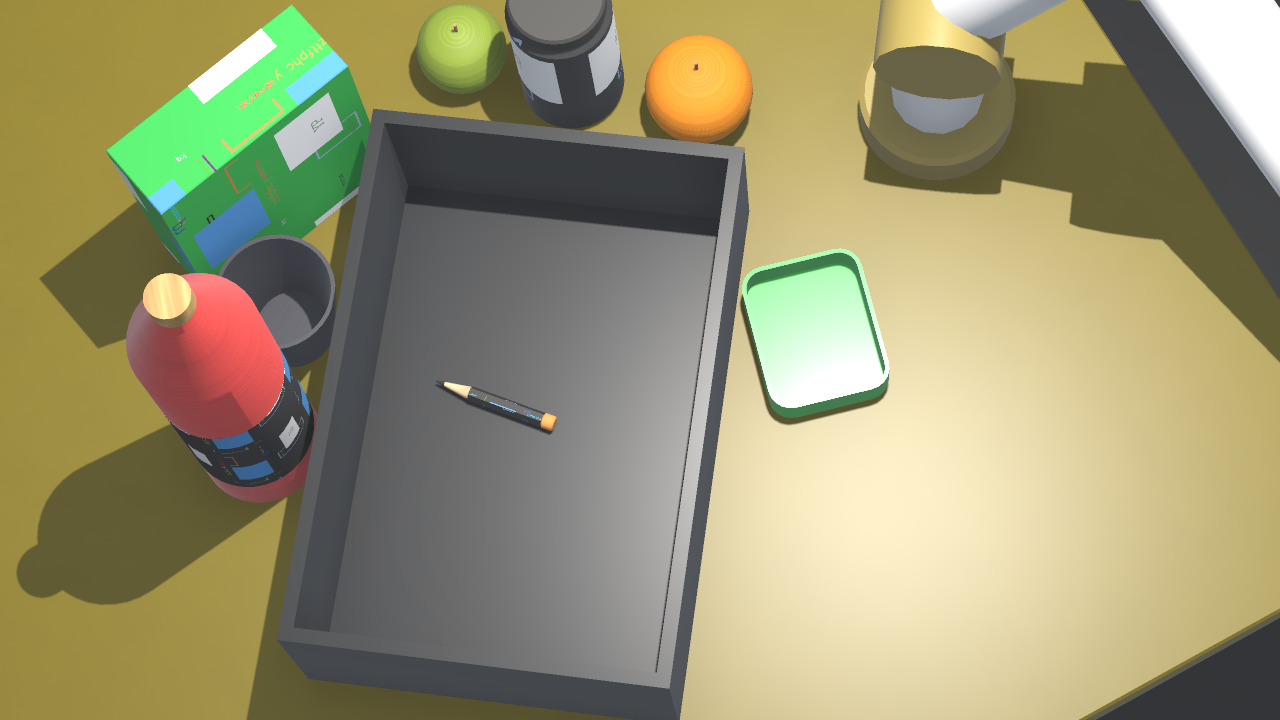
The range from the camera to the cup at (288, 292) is 2.10 m.
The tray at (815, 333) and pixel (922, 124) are 0.17 m apart.
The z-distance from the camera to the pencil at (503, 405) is 2.05 m.
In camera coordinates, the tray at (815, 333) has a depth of 2.06 m.
